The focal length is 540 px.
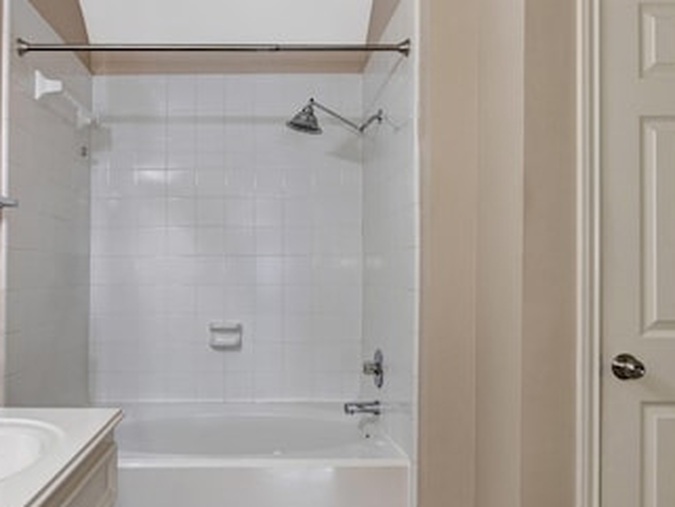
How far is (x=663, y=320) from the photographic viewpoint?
162 cm

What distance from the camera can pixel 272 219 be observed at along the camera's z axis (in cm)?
298

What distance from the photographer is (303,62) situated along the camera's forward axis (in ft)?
9.83

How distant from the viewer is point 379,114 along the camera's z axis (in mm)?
2608

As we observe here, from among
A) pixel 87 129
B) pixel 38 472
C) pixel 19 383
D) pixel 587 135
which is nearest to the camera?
pixel 38 472

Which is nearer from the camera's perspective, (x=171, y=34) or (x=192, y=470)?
(x=192, y=470)

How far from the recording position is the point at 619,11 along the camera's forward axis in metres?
1.62

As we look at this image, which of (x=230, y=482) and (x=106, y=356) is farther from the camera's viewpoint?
(x=106, y=356)

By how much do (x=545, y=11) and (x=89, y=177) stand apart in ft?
7.47

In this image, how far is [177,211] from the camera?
2.89 meters

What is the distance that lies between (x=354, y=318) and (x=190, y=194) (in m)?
1.15

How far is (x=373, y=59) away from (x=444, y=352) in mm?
1599

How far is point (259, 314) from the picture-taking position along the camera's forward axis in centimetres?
295

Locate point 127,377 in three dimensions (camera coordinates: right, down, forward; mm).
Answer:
(-1184, 687, 2795)

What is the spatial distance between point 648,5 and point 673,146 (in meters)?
0.39

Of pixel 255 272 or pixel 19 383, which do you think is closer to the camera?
pixel 19 383

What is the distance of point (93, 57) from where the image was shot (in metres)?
2.79

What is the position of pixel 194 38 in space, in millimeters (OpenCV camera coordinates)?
(-786, -1135, 2775)

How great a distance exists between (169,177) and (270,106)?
27.3 inches

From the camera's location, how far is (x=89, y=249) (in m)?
2.78

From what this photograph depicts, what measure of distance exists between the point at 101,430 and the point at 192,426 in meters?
1.66

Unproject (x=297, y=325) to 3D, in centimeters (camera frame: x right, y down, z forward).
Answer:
(-26, 40, 298)

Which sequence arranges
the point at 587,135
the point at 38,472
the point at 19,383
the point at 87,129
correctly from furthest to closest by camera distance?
the point at 87,129
the point at 19,383
the point at 587,135
the point at 38,472
